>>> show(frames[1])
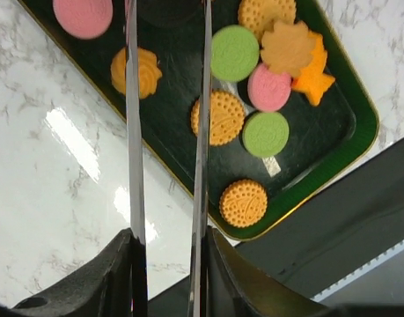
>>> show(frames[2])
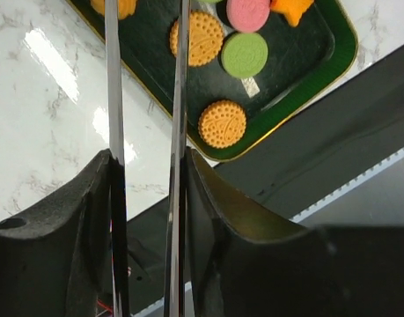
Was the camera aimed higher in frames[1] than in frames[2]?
Yes
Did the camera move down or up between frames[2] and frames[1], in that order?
Up
